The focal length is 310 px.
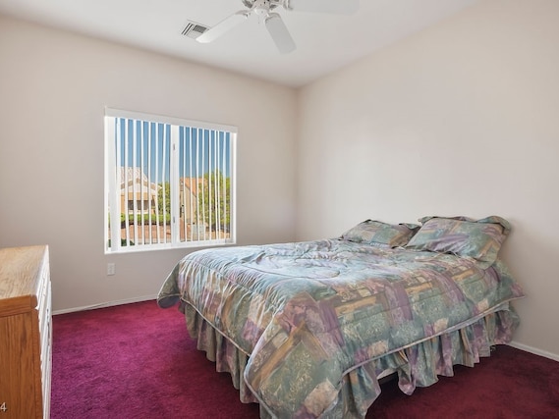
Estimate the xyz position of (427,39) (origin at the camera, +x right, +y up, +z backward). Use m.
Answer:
(1.37, 1.57, -2.94)

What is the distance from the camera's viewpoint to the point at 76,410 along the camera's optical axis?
1.56 meters

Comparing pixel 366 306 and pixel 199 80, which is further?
pixel 199 80

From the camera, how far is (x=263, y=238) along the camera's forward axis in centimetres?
419

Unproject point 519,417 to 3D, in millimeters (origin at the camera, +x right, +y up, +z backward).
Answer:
(1197, -1043, -1612)

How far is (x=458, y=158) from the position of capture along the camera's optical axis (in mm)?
2731

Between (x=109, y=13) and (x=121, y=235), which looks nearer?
(x=109, y=13)

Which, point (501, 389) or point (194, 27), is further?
point (194, 27)

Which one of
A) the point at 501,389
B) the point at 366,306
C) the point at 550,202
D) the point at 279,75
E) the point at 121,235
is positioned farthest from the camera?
the point at 279,75

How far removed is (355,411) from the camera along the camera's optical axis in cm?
140

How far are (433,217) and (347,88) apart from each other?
184cm

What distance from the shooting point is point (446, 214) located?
111 inches

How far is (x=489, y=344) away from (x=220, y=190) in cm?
300

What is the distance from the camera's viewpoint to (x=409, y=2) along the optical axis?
253 cm

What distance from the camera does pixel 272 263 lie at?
6.70 feet

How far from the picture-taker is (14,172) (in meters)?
2.65

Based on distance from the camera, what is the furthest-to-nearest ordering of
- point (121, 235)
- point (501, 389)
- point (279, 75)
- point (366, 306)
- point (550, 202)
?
1. point (279, 75)
2. point (121, 235)
3. point (550, 202)
4. point (501, 389)
5. point (366, 306)

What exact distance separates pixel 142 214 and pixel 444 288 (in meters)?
2.90

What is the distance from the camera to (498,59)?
249 cm

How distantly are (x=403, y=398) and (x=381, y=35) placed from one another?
302 cm

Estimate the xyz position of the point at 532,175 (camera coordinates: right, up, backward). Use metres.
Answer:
(1.82, 0.25, -2.32)

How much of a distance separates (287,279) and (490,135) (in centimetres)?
210

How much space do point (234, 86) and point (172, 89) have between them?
0.80 metres
